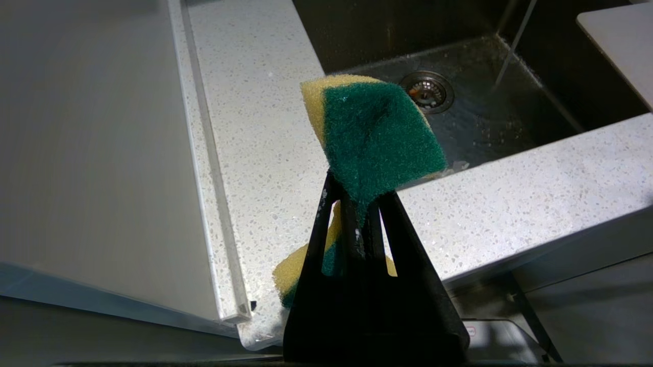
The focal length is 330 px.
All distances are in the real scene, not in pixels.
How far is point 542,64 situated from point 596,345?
66.0 centimetres

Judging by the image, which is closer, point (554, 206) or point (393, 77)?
point (554, 206)

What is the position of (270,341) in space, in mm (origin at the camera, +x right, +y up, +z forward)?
(-50, -134, 288)

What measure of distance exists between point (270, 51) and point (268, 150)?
0.541 feet

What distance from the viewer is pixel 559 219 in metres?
0.331

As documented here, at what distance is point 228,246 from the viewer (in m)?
0.299

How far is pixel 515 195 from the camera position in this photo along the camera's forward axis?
343mm

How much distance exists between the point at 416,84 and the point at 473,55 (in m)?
0.165

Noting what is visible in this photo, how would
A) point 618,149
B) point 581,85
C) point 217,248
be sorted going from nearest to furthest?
point 217,248 → point 618,149 → point 581,85

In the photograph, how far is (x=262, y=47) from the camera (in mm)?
465

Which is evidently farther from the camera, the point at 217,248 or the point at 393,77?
the point at 393,77

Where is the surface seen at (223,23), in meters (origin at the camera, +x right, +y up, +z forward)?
(-0.155, 0.246, 0.489)

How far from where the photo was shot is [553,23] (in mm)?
645

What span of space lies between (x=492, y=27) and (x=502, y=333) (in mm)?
750

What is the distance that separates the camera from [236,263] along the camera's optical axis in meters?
0.308

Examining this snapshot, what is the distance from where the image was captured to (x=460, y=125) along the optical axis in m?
0.656

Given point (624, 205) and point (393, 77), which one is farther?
point (393, 77)

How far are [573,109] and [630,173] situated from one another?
0.353 m

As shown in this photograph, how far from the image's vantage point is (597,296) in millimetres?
740

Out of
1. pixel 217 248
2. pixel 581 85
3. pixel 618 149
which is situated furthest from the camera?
pixel 581 85

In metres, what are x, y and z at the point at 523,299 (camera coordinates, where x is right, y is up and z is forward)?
(0.606, -0.346, 1.017)

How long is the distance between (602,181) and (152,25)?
50.3 cm

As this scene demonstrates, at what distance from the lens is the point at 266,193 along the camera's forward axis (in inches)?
14.21
